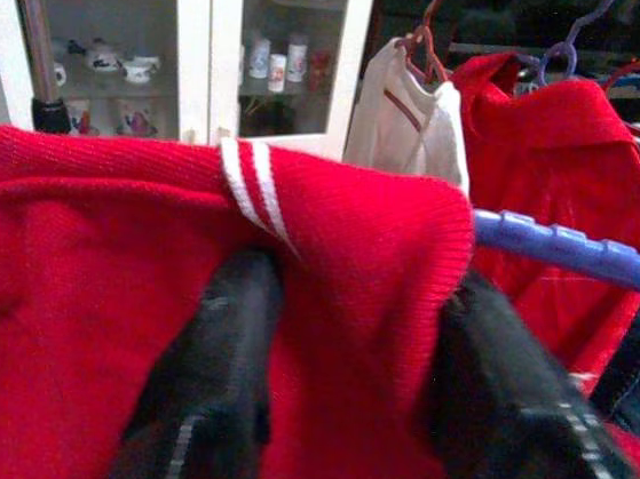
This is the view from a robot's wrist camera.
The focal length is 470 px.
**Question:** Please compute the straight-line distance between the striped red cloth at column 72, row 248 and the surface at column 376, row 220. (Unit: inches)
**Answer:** 2.7 inches

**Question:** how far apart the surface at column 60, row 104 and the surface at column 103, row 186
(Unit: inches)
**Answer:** 15.7 inches

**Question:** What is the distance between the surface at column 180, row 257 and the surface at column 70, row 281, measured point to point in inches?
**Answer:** 1.1 inches

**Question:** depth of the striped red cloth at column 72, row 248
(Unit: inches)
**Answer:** 3.9 inches

